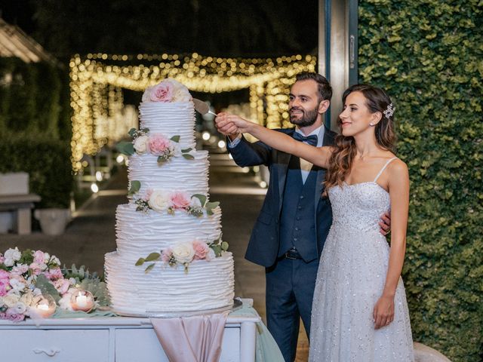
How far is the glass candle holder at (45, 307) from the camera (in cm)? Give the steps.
Edge pixels: (52, 298), (37, 316)
Real size ~ 12.0 cm
Apparent size = sqrt((52 - 37)**2 + (316 - 298)**2) = 23 px
Focal length ~ 930 px
Distance from the camera = focal length * real size / apparent size = 930 * 12.0 / 23 = 485.2 cm
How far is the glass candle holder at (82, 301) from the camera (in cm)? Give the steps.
Edge pixels: (70, 300), (94, 300)
Real size ~ 12.1 cm
Apparent size = 94 - 70 = 24 px
Distance from the camera = focal length * real size / apparent size = 930 * 12.1 / 24 = 468.9 cm
